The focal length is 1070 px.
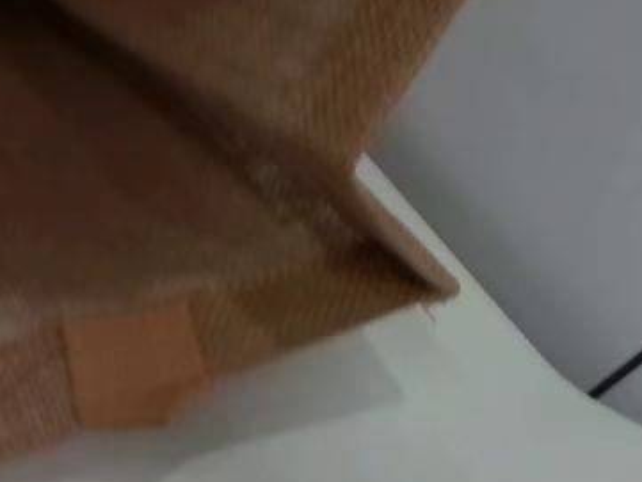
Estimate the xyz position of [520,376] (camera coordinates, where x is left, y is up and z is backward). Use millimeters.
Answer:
(-72, -49, -390)

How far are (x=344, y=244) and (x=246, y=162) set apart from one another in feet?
0.138

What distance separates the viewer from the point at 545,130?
16.32 inches

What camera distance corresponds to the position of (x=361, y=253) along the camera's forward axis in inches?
14.08

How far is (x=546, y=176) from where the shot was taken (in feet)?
1.374

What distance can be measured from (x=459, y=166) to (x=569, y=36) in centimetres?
7.0

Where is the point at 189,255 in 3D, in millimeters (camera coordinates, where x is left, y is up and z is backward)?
(40, -4, -328)

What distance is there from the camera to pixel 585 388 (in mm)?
427

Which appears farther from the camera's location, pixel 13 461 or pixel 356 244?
pixel 356 244

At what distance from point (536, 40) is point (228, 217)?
0.468 ft

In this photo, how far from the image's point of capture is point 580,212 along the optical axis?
0.413 metres

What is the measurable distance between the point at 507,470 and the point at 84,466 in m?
0.146

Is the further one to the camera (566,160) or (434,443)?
(566,160)

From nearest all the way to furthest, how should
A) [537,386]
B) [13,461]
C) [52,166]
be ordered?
1. [13,461]
2. [52,166]
3. [537,386]

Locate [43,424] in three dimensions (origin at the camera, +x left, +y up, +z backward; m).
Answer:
(0.071, -0.047, -0.271)

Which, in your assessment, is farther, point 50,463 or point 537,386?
point 537,386

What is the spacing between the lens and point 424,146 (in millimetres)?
455

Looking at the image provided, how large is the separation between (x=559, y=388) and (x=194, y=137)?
0.526 feet

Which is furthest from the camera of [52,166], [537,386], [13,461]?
[537,386]

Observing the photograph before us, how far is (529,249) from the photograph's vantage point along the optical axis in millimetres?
431

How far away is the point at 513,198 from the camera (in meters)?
0.430

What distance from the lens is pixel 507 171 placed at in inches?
16.91

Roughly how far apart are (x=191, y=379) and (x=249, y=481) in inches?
1.38
